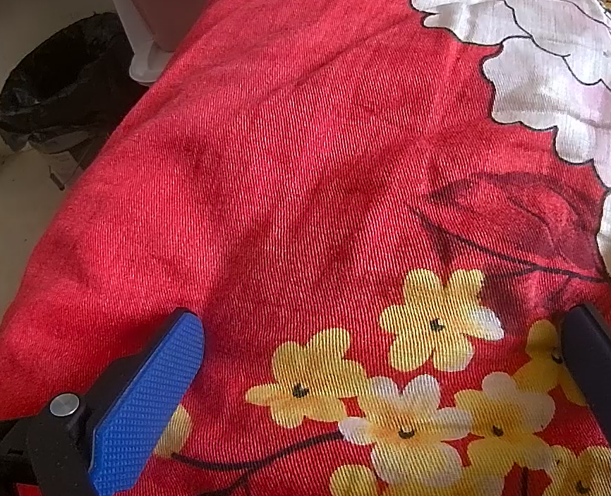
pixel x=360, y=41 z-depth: 115 mm
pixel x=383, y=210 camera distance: 93 mm
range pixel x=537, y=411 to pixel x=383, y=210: 56 mm
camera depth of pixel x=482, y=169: 93 mm
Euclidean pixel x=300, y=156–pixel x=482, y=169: 43 mm
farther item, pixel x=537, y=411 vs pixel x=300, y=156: Pixel x=300, y=156
